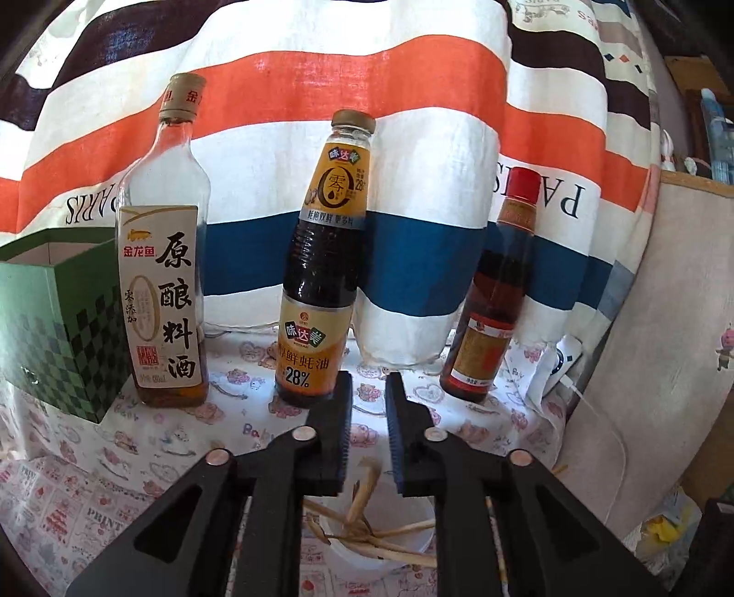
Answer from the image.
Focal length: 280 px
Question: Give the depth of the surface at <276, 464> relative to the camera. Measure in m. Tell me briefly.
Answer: Close to 0.063 m.

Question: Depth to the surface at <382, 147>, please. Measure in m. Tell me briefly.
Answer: About 0.183 m.

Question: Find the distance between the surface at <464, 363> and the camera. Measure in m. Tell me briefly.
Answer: It's roughly 0.285 m from the lens.

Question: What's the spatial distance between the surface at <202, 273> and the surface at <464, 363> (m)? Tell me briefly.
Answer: approx 0.262 m

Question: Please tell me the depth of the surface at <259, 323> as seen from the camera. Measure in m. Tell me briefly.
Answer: The surface at <259, 323> sits about 0.258 m away.

